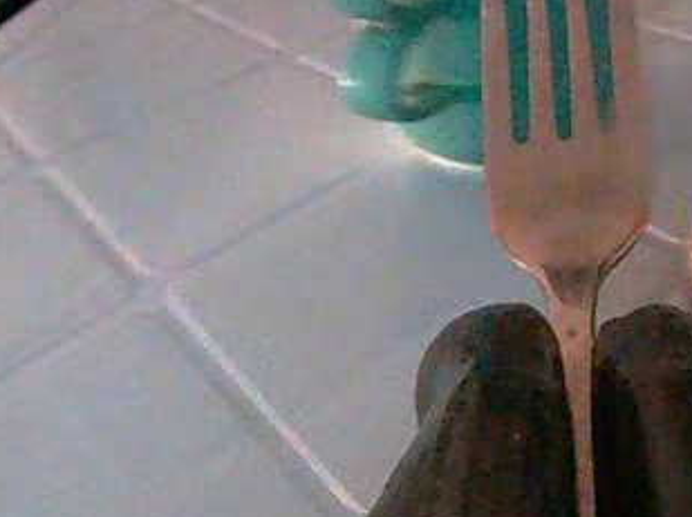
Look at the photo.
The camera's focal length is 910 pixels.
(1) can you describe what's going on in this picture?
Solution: a metal fork is held upright between two dark gripper fingers on the right side of the view. behind its tines there's a rounded teal object, and the background is a pale tiled surface with lighter lines between the tiles. the image is a bit blurry and grainy.
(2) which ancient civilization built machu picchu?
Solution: machu picchu was built by the inca in the 15th century.
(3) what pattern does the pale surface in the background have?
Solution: a grid of square-looking tiles
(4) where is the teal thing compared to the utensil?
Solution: the teal thing is behind the utensil's tines, sticking out to their left.
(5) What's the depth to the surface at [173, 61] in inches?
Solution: 15.6 inches.
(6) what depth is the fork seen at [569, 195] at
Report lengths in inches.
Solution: 4.6 inches.
